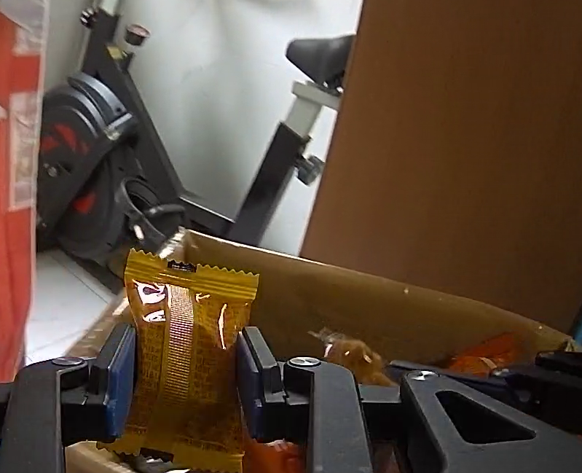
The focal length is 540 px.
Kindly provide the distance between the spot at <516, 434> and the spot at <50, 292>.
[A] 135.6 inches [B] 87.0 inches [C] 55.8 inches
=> [C] 55.8 inches
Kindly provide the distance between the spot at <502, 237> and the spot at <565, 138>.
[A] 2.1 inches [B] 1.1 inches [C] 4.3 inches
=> [C] 4.3 inches
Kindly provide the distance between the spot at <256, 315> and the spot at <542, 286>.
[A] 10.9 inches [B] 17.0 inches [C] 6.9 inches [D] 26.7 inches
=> [A] 10.9 inches
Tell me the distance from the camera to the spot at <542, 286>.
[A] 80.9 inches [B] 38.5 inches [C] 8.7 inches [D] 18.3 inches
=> [D] 18.3 inches
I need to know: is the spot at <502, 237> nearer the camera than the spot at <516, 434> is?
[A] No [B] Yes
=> [A] No
